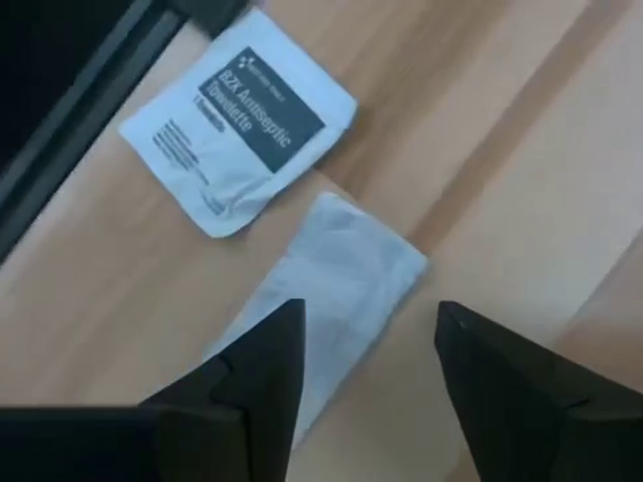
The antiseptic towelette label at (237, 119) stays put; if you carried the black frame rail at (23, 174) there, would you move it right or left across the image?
right
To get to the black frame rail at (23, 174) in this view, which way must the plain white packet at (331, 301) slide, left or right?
left
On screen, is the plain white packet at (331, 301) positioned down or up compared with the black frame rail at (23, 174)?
down
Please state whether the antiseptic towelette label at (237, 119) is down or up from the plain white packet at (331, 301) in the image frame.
up
